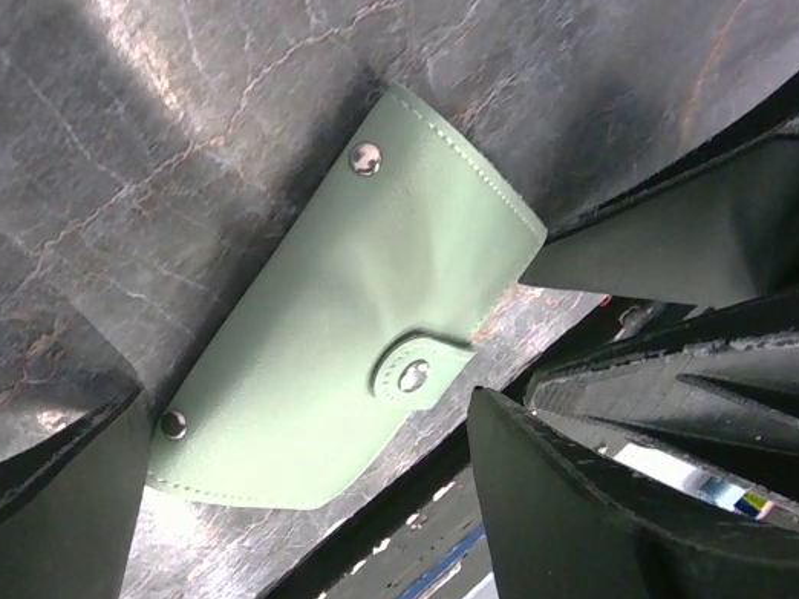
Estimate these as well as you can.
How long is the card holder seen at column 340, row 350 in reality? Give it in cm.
10.3 cm
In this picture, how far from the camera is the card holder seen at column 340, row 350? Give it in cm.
15.7 cm
